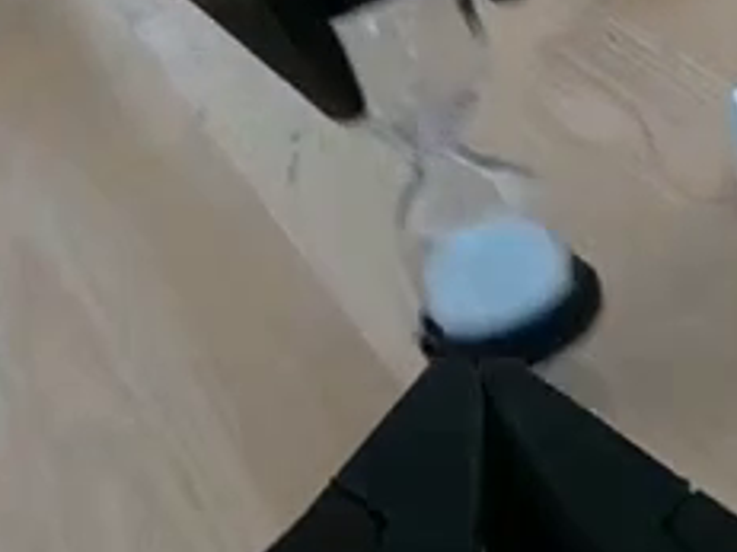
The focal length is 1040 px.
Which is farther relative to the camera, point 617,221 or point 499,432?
point 617,221

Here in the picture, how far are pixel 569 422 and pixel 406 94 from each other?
136mm

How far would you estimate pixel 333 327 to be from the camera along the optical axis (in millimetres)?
306

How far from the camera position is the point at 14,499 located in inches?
11.98

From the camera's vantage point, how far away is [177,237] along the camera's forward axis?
0.359m

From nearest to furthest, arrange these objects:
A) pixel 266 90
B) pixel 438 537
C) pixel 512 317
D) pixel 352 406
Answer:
pixel 438 537 → pixel 512 317 → pixel 352 406 → pixel 266 90

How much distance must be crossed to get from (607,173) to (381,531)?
0.257 meters

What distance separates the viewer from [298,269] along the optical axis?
328 mm

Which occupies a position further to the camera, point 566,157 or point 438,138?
point 566,157

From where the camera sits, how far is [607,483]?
0.250 ft

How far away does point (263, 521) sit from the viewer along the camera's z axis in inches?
10.63

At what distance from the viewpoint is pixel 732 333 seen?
0.853ft

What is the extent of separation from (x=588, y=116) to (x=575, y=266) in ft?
0.333

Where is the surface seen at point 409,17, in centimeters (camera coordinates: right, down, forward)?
(0.8, -5.2, 20.8)

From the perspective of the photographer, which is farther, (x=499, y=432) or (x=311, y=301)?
(x=311, y=301)

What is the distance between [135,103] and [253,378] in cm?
17.1

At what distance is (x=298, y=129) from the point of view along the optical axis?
1.240 ft

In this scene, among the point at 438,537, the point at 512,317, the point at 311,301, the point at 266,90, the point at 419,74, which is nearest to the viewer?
the point at 438,537

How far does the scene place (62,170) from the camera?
41.3 cm

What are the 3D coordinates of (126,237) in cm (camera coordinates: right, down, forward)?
(-8.6, -1.4, 36.9)

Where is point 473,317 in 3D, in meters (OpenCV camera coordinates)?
(0.024, 0.009, 0.238)

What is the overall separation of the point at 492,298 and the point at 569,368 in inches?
1.76

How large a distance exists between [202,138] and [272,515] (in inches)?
6.76
